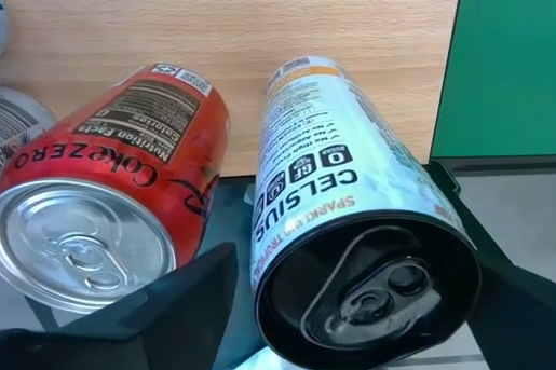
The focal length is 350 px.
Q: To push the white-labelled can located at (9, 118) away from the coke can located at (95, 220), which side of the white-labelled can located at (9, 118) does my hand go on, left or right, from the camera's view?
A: right
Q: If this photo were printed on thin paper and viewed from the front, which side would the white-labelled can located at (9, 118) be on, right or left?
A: left
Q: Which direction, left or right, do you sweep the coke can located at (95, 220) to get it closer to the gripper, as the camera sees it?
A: right
